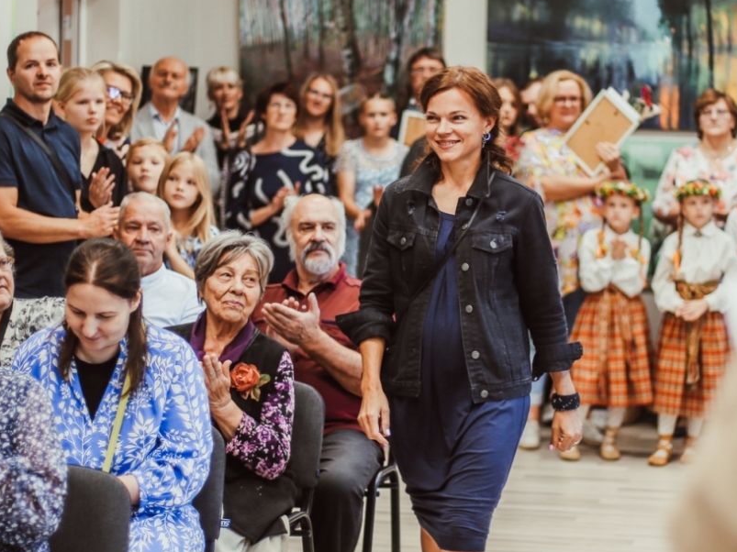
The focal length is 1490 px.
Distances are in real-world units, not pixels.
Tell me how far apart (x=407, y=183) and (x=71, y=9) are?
5.25m

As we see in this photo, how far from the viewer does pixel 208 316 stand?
4.24 meters

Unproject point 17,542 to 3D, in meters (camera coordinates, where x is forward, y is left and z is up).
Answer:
(2.79, 0.65, -0.49)

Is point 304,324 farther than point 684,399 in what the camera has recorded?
No

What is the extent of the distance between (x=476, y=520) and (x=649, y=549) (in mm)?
2147

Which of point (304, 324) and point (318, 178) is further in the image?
point (318, 178)

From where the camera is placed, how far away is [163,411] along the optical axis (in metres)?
3.44

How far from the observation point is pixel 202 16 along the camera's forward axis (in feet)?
33.5

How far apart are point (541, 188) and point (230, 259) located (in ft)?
10.7

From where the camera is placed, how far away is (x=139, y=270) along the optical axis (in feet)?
11.5

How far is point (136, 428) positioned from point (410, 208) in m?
0.91

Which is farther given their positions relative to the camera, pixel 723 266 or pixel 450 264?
pixel 723 266

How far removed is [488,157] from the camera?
3822mm

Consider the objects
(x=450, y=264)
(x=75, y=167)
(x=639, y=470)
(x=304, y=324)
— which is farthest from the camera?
(x=639, y=470)

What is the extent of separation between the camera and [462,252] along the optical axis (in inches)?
147

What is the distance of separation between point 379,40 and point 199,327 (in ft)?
19.4

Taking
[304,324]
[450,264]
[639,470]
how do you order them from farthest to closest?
[639,470] > [304,324] > [450,264]

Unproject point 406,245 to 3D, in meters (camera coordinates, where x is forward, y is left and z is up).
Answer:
(3.80, -0.10, 0.08)

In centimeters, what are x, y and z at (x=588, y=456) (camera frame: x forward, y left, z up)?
(745, -111, -91)

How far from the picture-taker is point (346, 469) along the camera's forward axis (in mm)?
4398

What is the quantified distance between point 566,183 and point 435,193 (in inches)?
137

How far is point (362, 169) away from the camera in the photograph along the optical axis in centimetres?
782

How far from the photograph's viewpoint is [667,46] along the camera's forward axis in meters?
9.59
